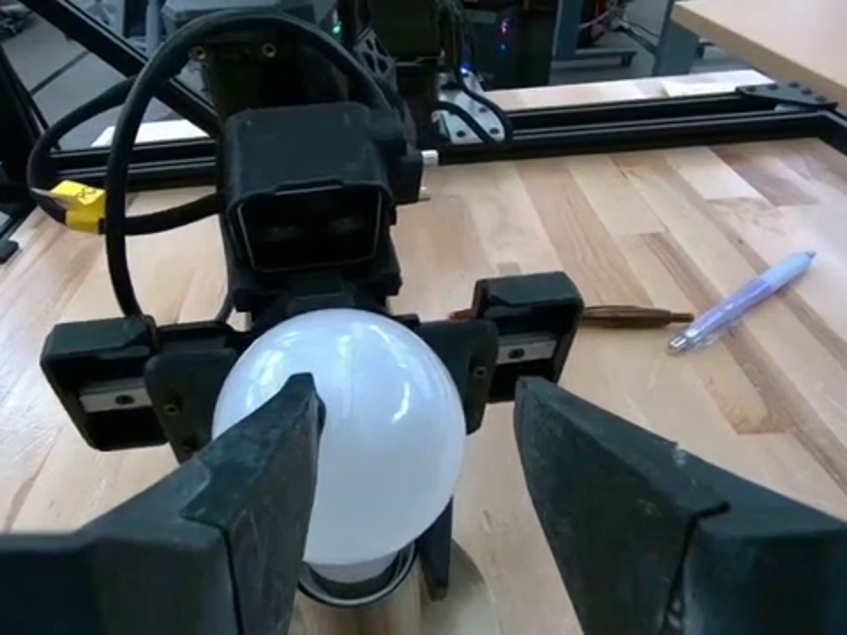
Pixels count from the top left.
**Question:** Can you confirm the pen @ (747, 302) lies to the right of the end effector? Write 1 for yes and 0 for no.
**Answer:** 1

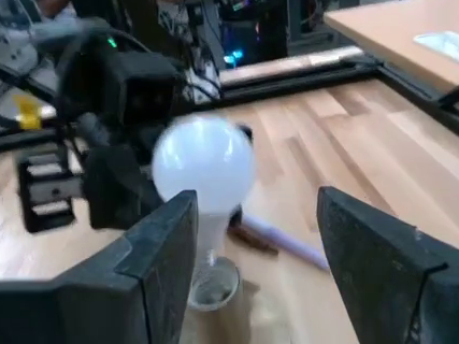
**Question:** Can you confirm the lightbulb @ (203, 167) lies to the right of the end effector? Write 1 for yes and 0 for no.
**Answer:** 0

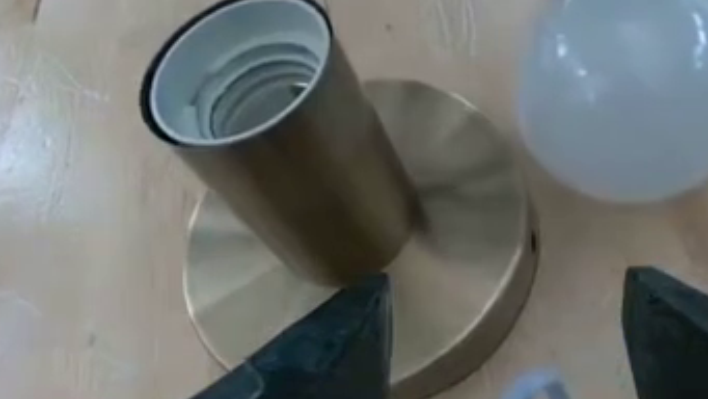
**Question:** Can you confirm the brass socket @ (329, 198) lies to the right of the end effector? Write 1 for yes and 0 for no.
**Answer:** 0

